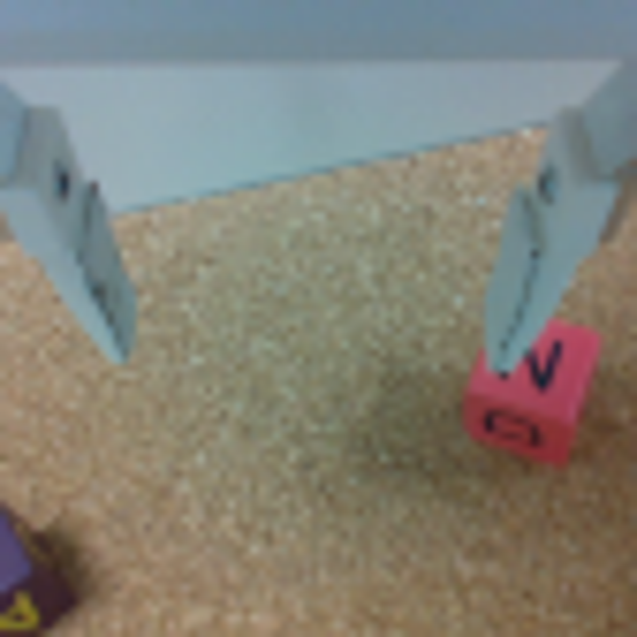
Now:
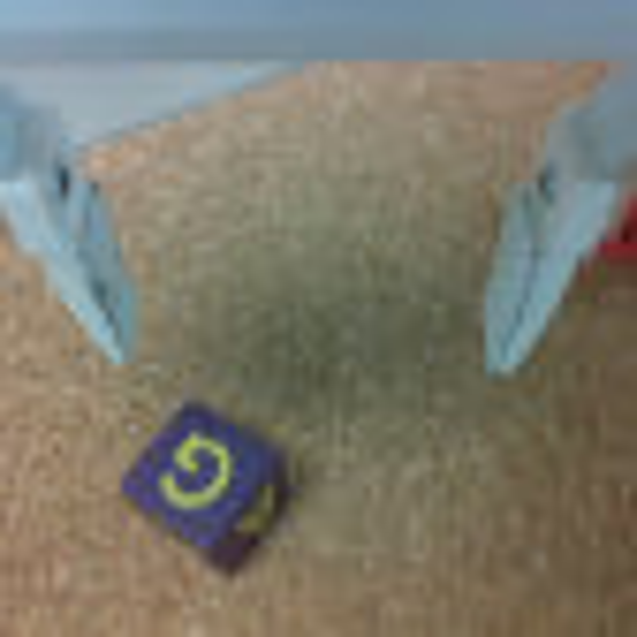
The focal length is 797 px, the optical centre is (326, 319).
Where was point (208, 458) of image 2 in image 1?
out of view
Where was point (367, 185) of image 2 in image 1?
[289, 319]
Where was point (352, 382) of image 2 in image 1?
[181, 513]
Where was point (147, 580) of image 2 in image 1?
out of view
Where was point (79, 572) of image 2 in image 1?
out of view
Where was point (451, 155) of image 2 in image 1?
[380, 307]
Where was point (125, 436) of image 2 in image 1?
out of view
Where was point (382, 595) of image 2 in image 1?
out of view
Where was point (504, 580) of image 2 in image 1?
out of view
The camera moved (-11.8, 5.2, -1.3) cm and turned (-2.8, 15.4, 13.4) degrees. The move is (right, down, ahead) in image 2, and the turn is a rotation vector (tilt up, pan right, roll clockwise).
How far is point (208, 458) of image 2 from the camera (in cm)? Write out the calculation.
Match in image 1: out of view, so can't triangulate
Depth ≈ 22.9 cm
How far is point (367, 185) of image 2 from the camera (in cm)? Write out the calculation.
Match in image 1: (289, 319)
Lens distortion: small
Corrected for the turn = (289, 319) rotated by (2.8, -15.4, -13.4) degrees = (64, 314)
Parallax in x = 64 − 367 = -303 px
Pixels from centre = 64 − 326 = -262 px
Depth = (focal length × move right − pixels from centre × move ahead) / parallax = (797 × (-11.8) − (-262) × (-1.3)) / (-303) = (-9404.6 − 340.6) / (-303) = -9745.2 / (-303) = 32.2 cm
